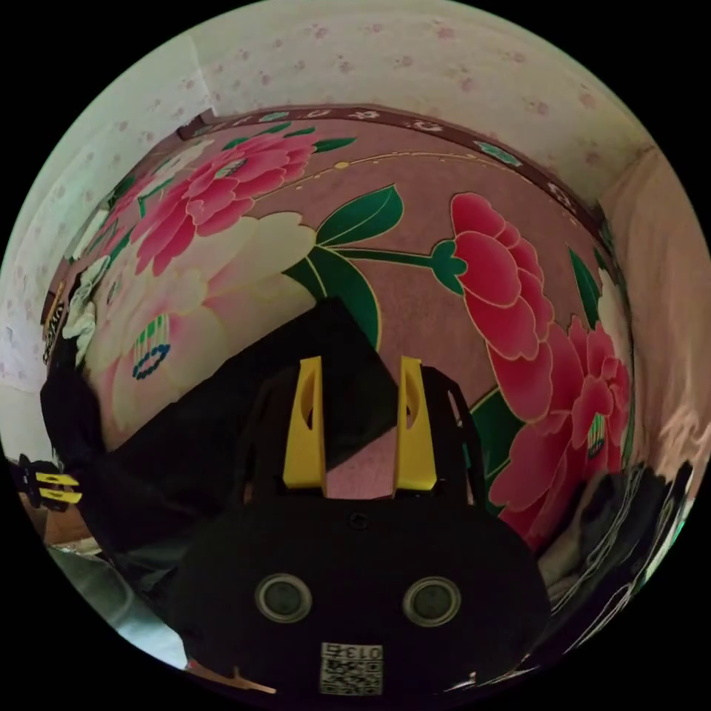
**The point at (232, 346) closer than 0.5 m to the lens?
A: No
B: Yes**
B: Yes

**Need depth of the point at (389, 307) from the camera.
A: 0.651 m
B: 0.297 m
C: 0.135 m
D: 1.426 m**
B: 0.297 m

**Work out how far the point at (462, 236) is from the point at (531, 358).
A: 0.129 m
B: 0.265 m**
B: 0.265 m

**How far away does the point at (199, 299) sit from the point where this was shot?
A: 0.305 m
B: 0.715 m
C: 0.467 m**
A: 0.305 m

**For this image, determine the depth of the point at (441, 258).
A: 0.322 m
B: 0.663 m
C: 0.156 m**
A: 0.322 m

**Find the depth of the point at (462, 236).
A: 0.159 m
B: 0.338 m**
B: 0.338 m

